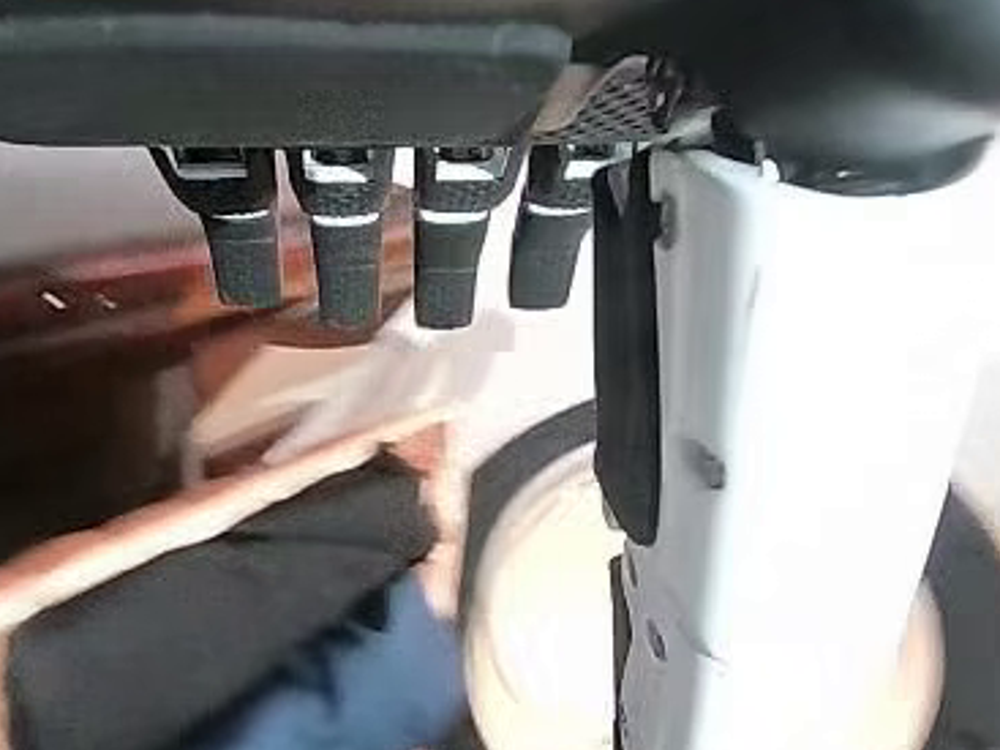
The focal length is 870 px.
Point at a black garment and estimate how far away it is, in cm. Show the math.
Position in the image: (145, 655)
Endpoints: (14, 749), (399, 462)
Size in pixels = sqrt((399 - 14)^2 + (749 - 462)^2) = 480 px
Physical size: about 19.4 cm
Depth = focal length * physical size / size in pixels = 870 * 19.4 / 480 = 35.2 cm
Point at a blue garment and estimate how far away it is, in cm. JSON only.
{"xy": [363, 696], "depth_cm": 40.4}
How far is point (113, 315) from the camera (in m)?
0.332
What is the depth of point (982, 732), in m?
0.443
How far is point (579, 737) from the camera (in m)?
0.534
